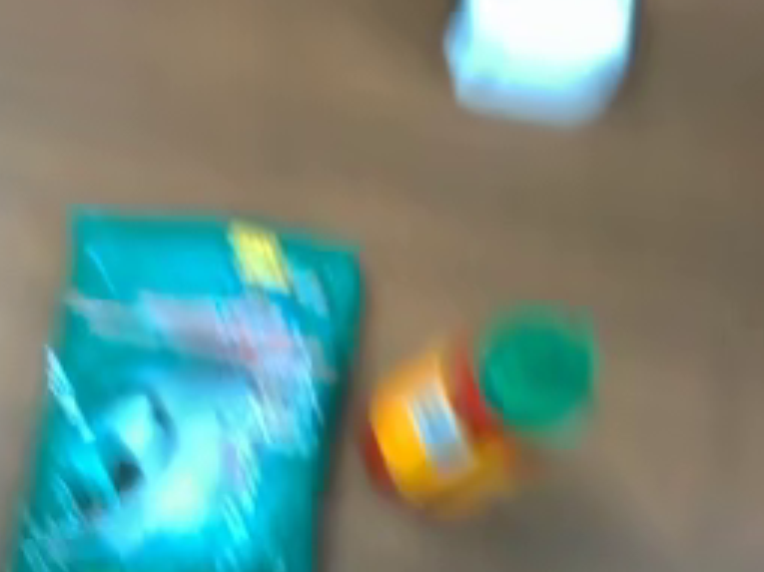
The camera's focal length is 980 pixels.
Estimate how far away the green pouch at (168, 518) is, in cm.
42.1
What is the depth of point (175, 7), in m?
0.540
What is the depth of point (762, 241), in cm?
55.8
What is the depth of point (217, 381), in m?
0.436
